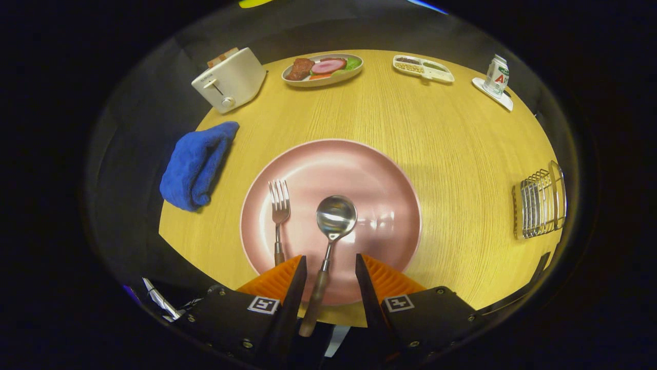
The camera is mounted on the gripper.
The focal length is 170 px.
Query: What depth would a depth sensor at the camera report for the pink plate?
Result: 7.0 inches
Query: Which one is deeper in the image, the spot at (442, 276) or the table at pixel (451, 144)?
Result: The table at pixel (451, 144)
